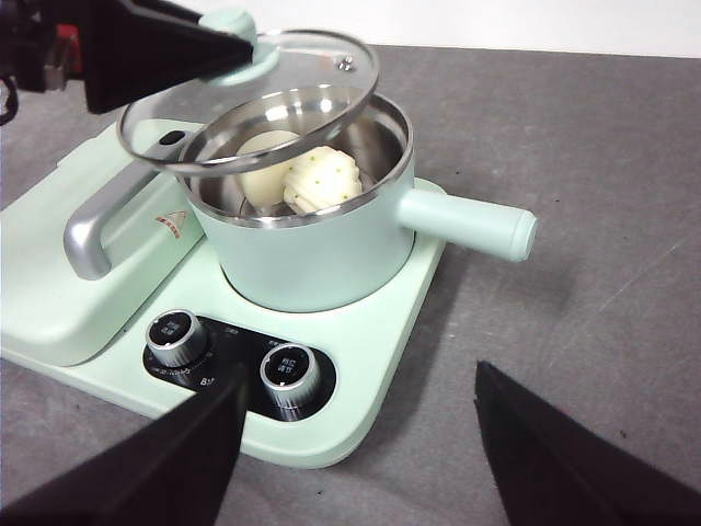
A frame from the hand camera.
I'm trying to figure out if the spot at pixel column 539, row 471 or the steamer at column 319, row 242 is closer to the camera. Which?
the spot at pixel column 539, row 471
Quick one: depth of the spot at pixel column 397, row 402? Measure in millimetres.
345mm
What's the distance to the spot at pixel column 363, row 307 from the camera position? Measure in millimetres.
336mm
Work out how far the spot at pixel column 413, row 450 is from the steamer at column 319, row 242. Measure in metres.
0.148m
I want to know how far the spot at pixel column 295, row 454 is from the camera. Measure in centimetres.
27.1cm
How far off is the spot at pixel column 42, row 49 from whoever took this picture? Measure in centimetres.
25.0cm
